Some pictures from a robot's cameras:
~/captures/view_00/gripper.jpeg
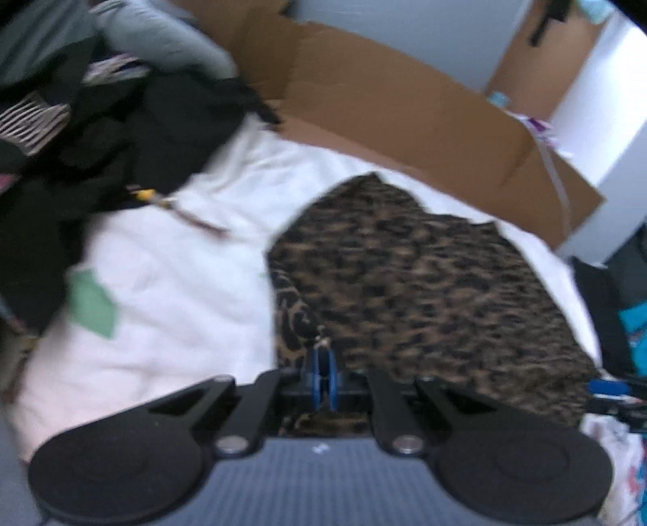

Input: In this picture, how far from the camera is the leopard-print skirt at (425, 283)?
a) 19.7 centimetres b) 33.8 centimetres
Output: b
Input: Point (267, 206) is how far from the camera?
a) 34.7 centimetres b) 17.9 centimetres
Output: a
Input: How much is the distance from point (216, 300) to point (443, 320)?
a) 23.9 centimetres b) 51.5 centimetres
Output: a
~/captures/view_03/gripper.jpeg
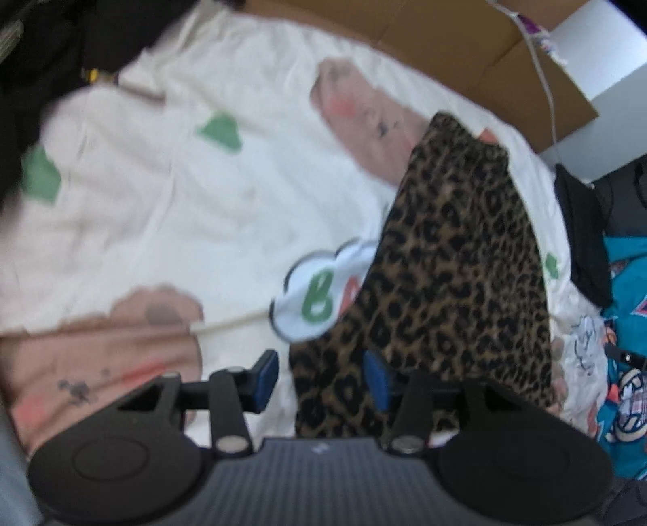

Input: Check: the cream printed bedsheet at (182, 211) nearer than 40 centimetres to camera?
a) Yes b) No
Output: a
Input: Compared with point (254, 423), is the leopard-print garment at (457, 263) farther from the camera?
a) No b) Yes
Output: b
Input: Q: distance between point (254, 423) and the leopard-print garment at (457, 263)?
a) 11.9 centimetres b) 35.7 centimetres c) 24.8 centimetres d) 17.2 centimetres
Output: c
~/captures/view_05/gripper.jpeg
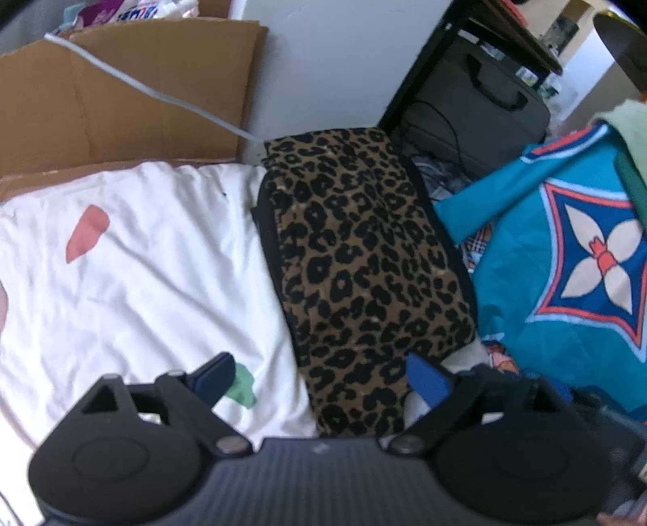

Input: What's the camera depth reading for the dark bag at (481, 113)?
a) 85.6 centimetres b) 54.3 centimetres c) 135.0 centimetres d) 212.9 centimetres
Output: b
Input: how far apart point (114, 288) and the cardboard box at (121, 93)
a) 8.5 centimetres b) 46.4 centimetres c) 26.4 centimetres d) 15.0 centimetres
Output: c
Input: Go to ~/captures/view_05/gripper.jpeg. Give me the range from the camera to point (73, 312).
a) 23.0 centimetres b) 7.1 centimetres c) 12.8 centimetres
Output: a
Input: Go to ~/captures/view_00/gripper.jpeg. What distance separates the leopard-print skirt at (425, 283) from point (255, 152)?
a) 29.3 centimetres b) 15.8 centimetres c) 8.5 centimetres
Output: a
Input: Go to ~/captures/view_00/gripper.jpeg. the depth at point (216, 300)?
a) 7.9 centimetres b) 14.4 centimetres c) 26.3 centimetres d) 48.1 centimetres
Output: c
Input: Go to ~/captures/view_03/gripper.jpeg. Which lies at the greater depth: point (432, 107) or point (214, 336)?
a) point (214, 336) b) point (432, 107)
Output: b
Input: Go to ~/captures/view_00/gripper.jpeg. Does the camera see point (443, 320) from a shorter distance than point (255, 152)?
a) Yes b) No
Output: a
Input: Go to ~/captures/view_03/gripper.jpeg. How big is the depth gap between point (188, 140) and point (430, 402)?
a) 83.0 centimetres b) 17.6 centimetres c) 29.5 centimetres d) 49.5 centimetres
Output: b
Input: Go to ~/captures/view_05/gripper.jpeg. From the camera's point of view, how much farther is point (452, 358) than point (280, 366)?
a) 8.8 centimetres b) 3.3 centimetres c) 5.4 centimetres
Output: c
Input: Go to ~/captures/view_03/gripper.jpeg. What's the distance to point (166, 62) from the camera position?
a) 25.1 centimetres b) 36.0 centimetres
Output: a
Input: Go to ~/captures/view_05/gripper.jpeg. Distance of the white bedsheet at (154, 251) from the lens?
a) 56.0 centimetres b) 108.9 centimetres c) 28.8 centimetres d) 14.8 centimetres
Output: c
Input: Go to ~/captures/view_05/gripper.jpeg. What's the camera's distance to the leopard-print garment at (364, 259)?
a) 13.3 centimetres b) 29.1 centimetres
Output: b
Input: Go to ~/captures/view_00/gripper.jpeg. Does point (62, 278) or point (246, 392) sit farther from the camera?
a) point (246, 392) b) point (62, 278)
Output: b
